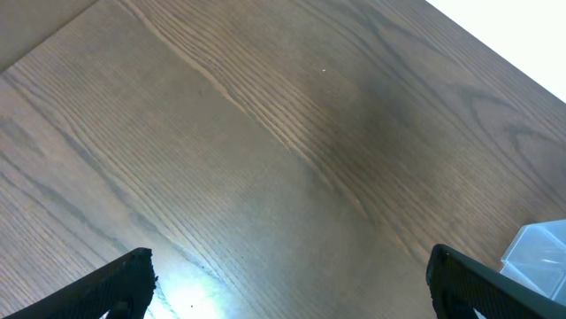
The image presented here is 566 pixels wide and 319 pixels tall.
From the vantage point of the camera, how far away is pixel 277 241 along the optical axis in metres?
0.37

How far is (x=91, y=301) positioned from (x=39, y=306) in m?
0.01

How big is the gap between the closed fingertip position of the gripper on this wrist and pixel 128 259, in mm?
47

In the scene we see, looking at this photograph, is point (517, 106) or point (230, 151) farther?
point (517, 106)

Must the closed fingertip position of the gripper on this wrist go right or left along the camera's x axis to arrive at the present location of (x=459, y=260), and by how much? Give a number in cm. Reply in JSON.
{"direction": "right", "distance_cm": 5.1}

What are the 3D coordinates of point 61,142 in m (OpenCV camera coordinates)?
(-0.301, -0.024, 0.383)

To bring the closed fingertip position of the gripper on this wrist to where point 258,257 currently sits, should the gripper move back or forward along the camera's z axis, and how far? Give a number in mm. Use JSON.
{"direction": "forward", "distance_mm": 269}

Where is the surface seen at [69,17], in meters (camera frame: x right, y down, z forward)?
(-0.325, -0.215, 0.429)

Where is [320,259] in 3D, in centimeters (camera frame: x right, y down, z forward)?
(4.6, 12.7, 36.8)

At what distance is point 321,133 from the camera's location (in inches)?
16.10

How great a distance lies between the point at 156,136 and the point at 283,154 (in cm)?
17.7

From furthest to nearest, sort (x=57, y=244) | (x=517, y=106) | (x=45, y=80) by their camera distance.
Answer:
(x=517, y=106) > (x=45, y=80) > (x=57, y=244)

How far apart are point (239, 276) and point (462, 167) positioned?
343mm

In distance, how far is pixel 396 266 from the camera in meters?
0.37

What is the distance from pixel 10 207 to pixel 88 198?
94mm

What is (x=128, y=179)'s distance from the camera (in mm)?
377

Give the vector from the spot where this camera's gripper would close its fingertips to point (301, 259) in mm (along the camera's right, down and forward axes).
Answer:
(22, 93, 272)

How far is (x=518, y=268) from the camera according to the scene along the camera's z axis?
376 millimetres

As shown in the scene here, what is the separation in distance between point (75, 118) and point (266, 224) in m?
0.30

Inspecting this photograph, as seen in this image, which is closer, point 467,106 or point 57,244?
point 57,244

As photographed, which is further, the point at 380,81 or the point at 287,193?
the point at 380,81

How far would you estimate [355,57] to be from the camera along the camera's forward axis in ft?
1.45

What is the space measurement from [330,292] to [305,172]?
0.16 meters

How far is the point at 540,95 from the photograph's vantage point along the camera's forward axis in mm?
448

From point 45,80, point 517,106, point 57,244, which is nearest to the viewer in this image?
point 57,244

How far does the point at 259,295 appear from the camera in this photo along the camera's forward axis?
354 mm

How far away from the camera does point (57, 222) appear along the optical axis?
1.176ft
